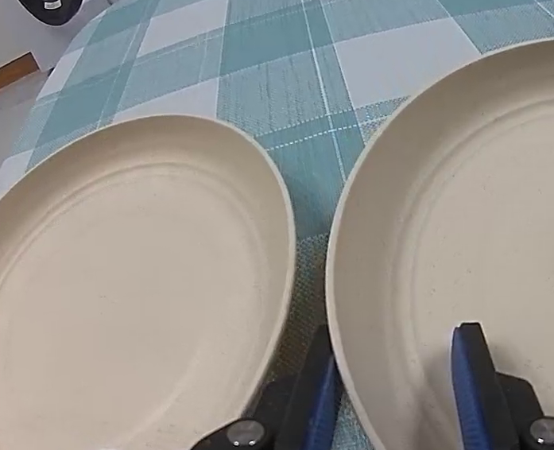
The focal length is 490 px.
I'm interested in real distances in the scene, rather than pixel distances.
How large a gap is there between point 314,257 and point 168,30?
281mm

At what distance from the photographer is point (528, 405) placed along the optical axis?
0.257 ft

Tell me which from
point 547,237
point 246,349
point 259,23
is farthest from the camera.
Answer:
point 259,23

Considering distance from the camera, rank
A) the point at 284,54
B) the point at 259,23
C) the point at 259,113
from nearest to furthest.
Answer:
the point at 259,113 < the point at 284,54 < the point at 259,23

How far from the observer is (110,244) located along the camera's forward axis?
0.22m

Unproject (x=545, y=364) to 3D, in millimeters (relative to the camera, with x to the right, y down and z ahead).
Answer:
(74, 41, 119)

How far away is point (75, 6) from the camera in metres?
1.27

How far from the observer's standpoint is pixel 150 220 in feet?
0.73

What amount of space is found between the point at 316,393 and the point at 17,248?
8.28 inches

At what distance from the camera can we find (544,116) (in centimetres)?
16.6

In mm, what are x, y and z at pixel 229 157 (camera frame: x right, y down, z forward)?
(-21, -29, 212)

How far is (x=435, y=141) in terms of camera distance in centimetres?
16.5

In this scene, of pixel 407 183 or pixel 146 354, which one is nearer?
pixel 407 183

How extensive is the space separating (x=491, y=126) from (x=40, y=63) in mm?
1830

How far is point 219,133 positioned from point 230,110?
62 millimetres

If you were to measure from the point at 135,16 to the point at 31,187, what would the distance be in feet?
0.86

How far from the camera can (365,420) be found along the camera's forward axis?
101 millimetres

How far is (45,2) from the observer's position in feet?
4.38

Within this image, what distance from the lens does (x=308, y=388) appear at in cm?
9.6

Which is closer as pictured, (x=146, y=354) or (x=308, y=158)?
(x=146, y=354)

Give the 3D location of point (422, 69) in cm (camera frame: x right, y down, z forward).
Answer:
(7.5, -8.4, 24.3)

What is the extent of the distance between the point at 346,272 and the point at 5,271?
19.6cm

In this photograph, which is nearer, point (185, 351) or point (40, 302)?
point (185, 351)
